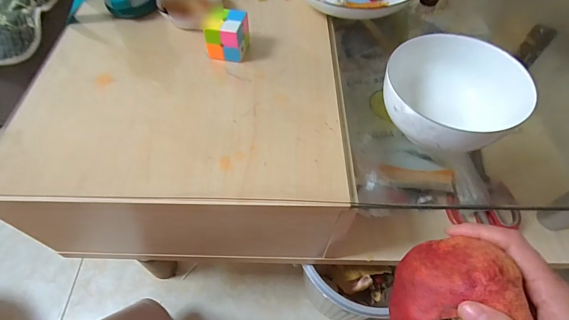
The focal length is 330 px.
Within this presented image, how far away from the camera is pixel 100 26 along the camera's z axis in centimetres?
52.3

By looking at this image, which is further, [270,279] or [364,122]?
[270,279]

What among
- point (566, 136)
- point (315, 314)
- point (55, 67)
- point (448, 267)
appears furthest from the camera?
point (566, 136)

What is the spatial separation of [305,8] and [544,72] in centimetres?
135.7

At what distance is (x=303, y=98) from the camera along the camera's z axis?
0.432 metres

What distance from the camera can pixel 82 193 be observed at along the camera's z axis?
0.353m

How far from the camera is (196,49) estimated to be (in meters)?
0.487

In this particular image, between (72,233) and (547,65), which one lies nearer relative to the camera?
(72,233)

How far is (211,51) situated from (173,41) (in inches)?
3.32

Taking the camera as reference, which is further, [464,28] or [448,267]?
[464,28]

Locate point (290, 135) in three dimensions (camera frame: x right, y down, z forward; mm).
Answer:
(6, -30, 398)

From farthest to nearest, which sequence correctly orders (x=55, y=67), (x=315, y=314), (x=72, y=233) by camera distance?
(x=315, y=314) > (x=72, y=233) > (x=55, y=67)

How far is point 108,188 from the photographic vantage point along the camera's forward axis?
0.360m

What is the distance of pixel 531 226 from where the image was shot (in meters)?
0.550

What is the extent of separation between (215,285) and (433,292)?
651 mm

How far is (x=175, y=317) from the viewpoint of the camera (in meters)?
0.731

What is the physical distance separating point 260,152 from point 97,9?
0.463 metres

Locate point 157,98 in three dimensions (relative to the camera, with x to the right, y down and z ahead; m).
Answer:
(-0.173, -0.084, 0.433)

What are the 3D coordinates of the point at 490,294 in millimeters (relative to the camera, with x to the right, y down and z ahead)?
(124, 81, 206)

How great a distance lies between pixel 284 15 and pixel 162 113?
0.269 metres

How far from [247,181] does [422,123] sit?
0.617 ft

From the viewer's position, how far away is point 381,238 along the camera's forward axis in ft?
1.724

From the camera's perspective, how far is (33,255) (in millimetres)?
797
